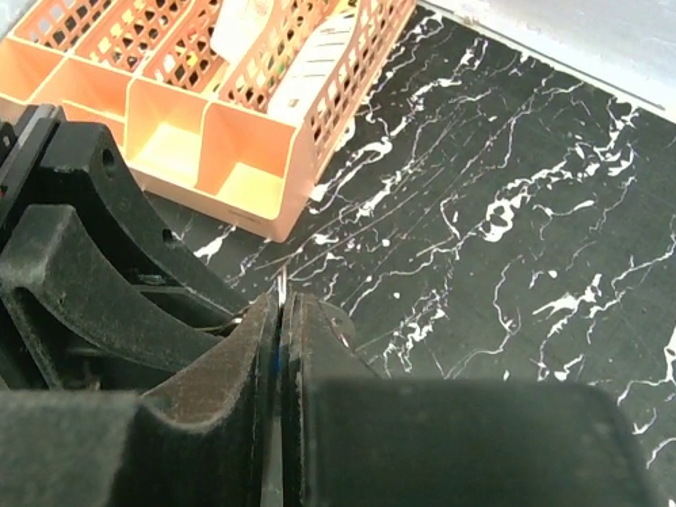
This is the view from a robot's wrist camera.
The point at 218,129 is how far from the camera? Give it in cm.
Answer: Estimated at 45.3 centimeters.
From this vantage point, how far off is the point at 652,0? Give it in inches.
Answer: 18.0 inches or so.
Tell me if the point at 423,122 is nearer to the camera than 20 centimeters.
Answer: No.
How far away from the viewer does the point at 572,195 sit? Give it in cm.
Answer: Close to 46.5 centimeters.
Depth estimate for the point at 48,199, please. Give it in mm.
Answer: Estimated at 130 millimeters.
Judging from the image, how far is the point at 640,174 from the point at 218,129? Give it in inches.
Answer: I get 14.4 inches.
